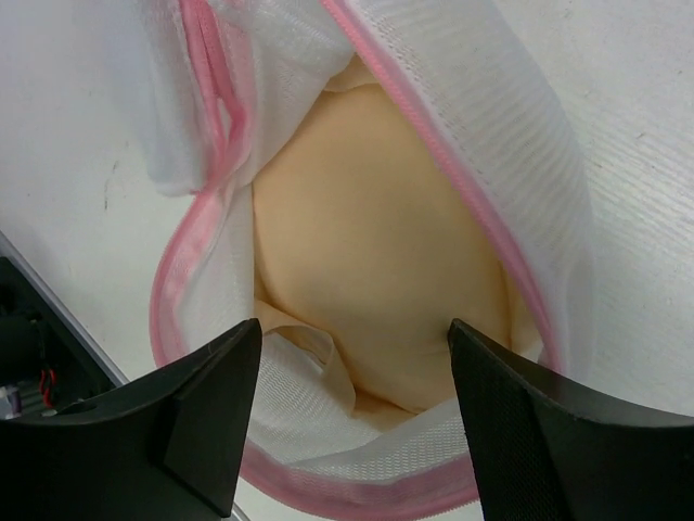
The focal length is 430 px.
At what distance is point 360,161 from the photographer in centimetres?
16.5

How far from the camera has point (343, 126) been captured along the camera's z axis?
0.546 ft

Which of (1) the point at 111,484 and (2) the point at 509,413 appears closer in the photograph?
(1) the point at 111,484

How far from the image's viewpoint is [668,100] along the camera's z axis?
170mm

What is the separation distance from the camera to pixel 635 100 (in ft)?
0.573

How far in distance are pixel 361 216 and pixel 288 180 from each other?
34 mm

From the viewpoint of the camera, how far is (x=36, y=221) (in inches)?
15.81

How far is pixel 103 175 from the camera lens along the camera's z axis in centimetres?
34.6

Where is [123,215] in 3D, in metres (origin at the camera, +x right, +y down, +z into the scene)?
(-0.186, -0.041, 0.338)

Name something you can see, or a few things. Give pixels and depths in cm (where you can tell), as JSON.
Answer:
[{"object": "smooth cup", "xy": [369, 217], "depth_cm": 16.3}, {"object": "pink-edged mesh", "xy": [522, 140]}]

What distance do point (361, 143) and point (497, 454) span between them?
0.382ft

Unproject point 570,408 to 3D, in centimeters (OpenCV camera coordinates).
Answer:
(3.7, 2.4, 7.2)

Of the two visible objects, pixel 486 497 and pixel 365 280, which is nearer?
pixel 486 497

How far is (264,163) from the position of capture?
0.565 ft

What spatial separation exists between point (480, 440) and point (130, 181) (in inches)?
12.67

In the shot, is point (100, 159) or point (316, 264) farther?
point (100, 159)

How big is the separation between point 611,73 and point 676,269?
86 mm

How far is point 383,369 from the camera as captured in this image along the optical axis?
0.162 metres
